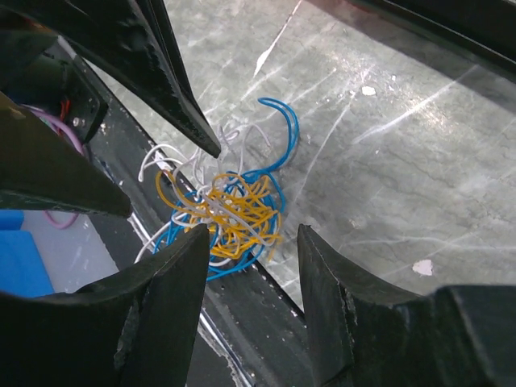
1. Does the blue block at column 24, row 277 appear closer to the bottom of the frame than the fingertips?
yes
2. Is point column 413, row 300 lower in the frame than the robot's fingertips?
yes
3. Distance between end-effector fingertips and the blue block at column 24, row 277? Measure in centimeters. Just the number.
36
